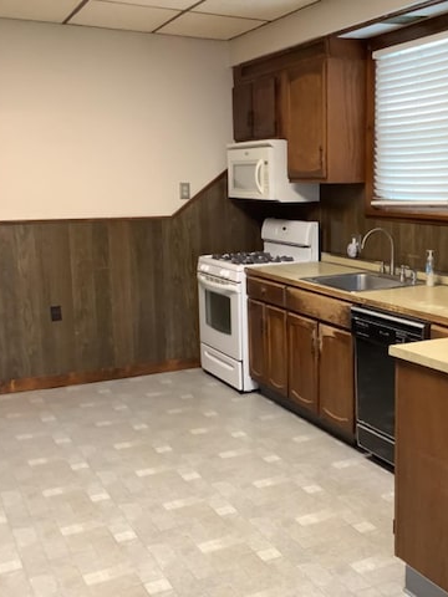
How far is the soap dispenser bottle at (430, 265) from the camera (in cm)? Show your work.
Opposite edges: (429, 249), (430, 286)
Actual span ≈ 20.1 cm
Apparent span = sqrt((430 - 429)^2 + (286 - 249)^2) = 37 px
Focal length ≈ 700 px
Depth = focal length * actual span / apparent span = 700 * 20.1 / 37 = 380.3 cm
